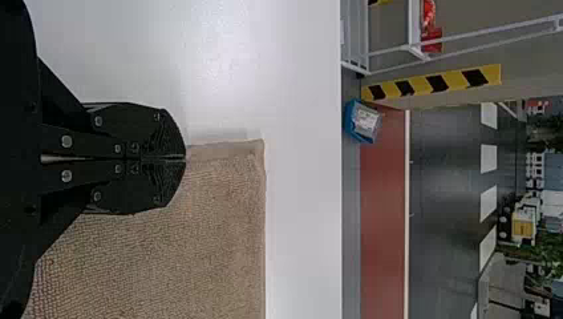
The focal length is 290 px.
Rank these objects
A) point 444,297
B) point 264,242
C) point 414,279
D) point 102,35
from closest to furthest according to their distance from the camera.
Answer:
1. point 102,35
2. point 264,242
3. point 414,279
4. point 444,297

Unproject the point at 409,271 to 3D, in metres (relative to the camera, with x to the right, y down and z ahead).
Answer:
(1.235, 1.096, 2.757)

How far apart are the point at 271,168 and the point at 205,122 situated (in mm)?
84

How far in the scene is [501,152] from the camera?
7.145 metres

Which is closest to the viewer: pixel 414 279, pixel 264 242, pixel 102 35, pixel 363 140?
pixel 102 35

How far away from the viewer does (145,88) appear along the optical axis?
0.201 meters

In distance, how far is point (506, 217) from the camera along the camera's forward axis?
22.596 feet

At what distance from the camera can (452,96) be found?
73.19 inches

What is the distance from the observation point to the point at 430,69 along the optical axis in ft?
5.494

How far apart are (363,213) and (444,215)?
2.108 metres

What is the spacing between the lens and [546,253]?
637.7cm

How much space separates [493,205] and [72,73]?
7.918 m

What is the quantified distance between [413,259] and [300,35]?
3049 mm

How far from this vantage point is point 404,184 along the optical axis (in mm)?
2634

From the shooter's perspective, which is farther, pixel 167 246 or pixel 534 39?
pixel 534 39

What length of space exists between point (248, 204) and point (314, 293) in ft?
0.518

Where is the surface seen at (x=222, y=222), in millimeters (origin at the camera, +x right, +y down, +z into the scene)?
(-50, 54, 242)

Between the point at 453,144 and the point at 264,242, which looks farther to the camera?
the point at 453,144

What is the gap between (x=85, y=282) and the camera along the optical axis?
0.174 m

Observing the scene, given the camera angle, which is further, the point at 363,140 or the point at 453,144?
the point at 453,144

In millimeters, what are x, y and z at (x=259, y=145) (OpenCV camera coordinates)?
(-20, -12, 264)

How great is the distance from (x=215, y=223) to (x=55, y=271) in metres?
0.107

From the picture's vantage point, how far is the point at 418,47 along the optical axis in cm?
149.1
